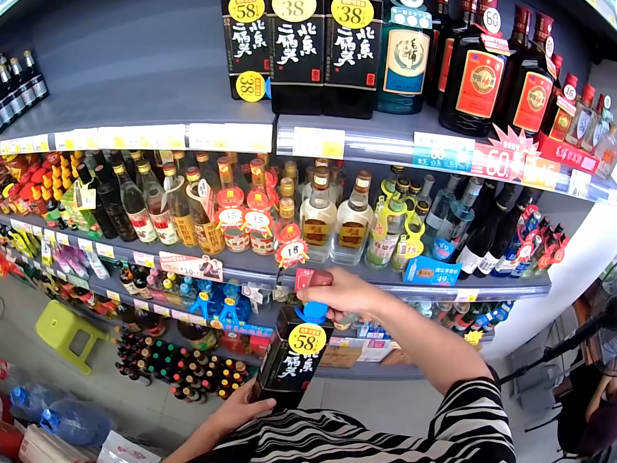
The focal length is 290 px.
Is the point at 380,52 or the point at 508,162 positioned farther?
the point at 508,162

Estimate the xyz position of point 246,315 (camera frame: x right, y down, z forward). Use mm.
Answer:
(-208, 292, 936)

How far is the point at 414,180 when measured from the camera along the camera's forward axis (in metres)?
0.629

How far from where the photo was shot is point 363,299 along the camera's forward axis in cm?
37.9

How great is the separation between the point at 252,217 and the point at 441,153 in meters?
0.407

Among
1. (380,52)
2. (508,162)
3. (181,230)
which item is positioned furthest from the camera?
(181,230)

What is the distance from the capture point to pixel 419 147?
0.384m

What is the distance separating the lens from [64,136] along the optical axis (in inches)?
15.30

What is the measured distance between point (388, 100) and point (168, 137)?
36.5 cm

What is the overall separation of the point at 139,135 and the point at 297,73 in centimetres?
28.2

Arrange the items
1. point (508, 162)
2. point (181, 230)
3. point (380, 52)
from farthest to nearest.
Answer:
point (181, 230) > point (508, 162) > point (380, 52)

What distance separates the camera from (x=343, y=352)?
3.653ft

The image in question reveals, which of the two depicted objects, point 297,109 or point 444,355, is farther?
point 297,109

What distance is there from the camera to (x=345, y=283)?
0.389 m

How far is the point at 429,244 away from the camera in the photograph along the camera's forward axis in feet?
2.402

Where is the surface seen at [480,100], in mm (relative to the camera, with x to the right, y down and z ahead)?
(281, -194, 355)

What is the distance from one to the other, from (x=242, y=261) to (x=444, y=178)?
1.808ft

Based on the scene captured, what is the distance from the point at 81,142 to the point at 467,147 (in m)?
0.686

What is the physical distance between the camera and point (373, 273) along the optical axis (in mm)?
735

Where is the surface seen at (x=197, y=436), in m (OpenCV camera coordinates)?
(-0.172, 0.358, 0.367)

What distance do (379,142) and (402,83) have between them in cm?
11.4

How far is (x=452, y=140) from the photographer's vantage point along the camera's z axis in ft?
1.234

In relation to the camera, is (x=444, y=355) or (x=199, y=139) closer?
(x=444, y=355)
